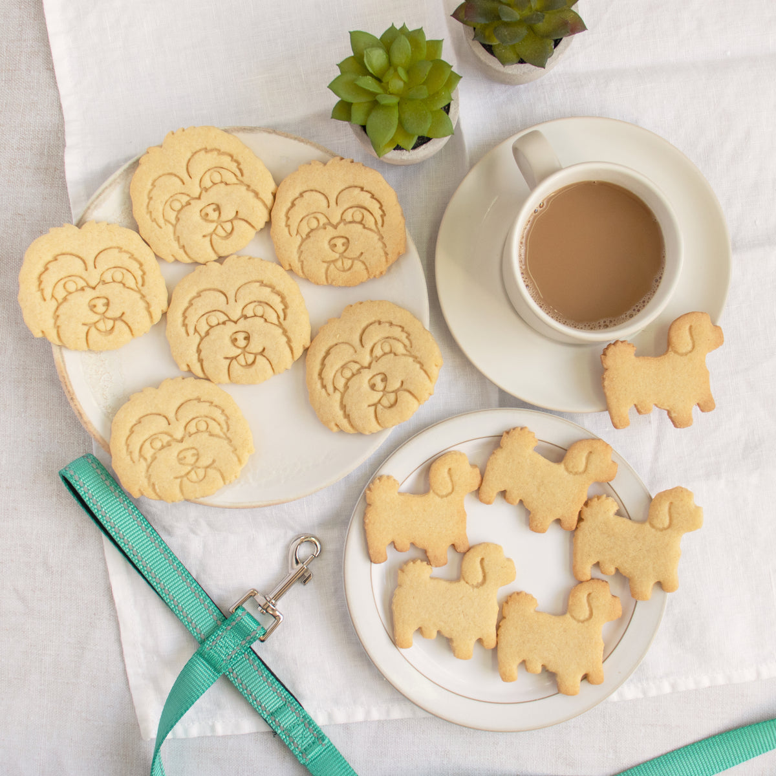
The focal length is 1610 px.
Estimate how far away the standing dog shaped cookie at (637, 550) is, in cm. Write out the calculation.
Edges: (576, 525), (701, 525)
Real size ≈ 6.8 cm
Size in the image = 701 − 576 = 125 px
Distance from the camera = focal length × real size ÷ size in the image = 1610 × 6.8 ÷ 125 = 87.6 cm
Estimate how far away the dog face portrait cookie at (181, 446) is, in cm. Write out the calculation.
Edges: (109, 442), (253, 442)
Real size ≈ 7.6 cm
Size in the image = 253 − 109 = 144 px
Distance from the camera = focal length × real size ÷ size in the image = 1610 × 7.6 ÷ 144 = 85.0 cm
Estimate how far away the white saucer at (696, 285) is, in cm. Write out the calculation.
Edges: (435, 263), (730, 263)
Real size ≈ 15.8 cm
Size in the image = 730 − 435 = 295 px
Distance from the camera = focal length × real size ÷ size in the image = 1610 × 15.8 ÷ 295 = 86.2 cm
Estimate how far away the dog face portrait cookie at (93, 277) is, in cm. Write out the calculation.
Edges: (18, 293), (167, 292)
Real size ≈ 7.9 cm
Size in the image = √((167 − 18)² + (293 − 292)²) = 149 px
Distance from the camera = focal length × real size ÷ size in the image = 1610 × 7.9 ÷ 149 = 85.4 cm
